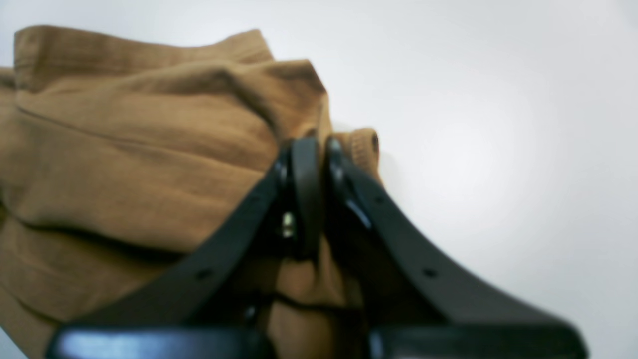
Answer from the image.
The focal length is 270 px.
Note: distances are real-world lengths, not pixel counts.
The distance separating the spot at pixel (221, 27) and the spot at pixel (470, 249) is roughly 193 millimeters.
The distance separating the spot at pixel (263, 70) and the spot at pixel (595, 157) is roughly 157 millimeters.
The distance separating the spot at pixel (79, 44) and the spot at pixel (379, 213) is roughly 197 millimeters.
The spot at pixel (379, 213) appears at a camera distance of 75 millimeters.
